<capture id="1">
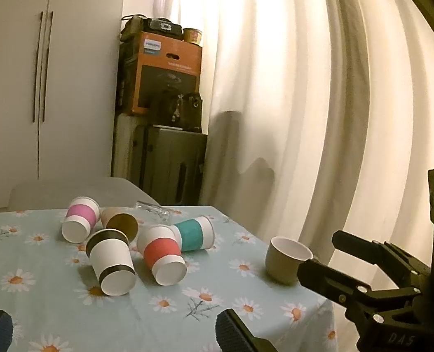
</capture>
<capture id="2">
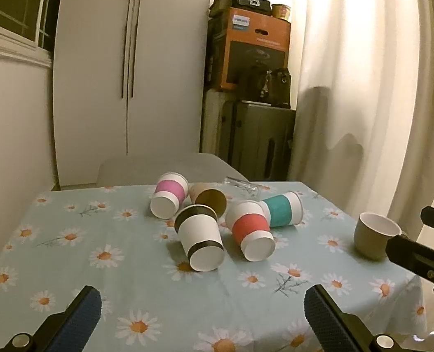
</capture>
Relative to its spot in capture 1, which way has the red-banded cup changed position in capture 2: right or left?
Right.
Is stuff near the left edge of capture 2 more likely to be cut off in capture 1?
Yes.
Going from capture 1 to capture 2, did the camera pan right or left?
Left.
